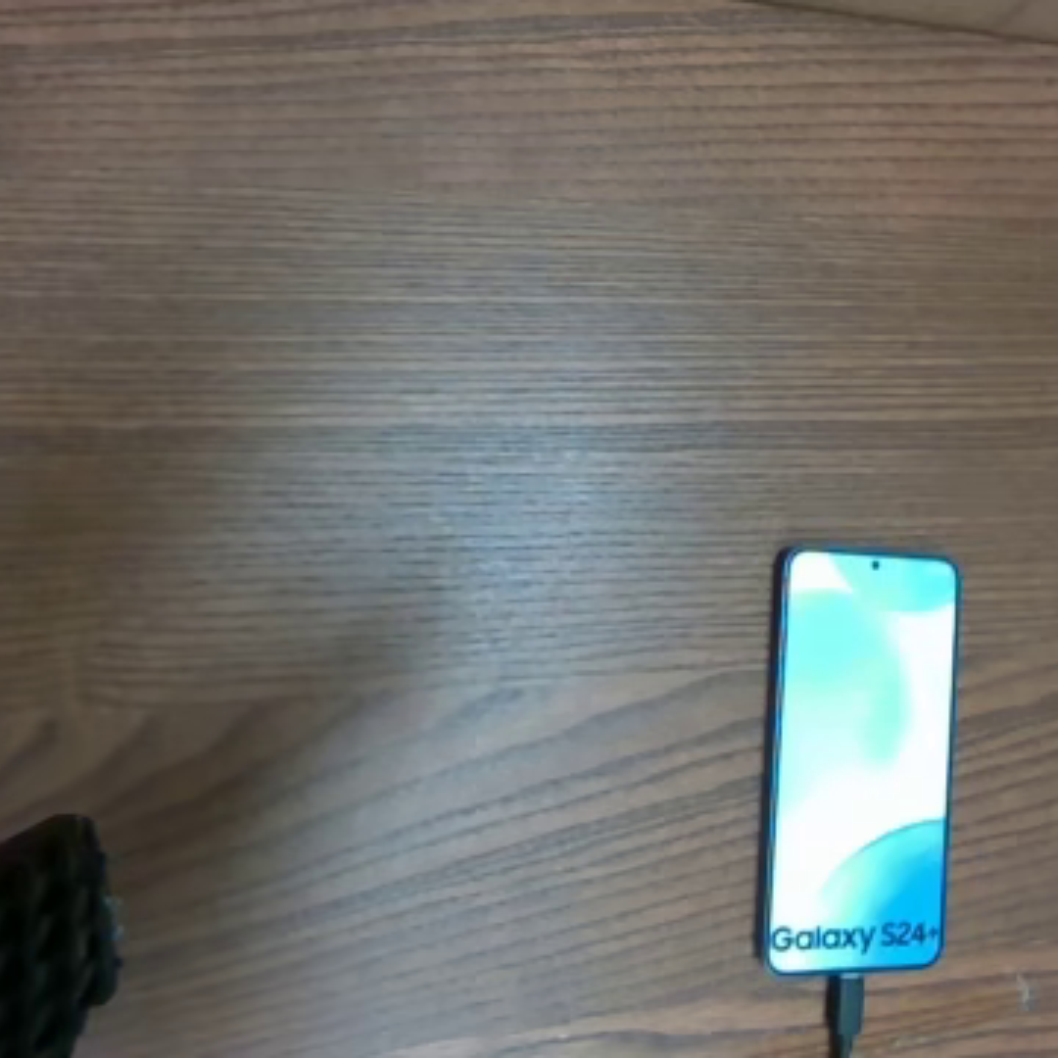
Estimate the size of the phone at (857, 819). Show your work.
Real span: about 15.7 cm
Opposite edges: (851, 971), (869, 551)
Span in the image = sqrt((869 - 851)^2 + (971 - 551)^2) = 420 px
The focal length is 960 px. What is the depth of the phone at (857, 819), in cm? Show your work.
Depth = focal length * real span / span in the image = 960 * 15.7 / 420 = 35.9 cm
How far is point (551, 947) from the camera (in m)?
0.33
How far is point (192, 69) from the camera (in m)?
0.31
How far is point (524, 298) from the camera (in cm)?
33.7
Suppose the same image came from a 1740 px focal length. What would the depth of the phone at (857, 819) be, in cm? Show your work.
Depth = focal length * real span / span in the image = 1740 * 15.7 / 420 = 65.0 cm
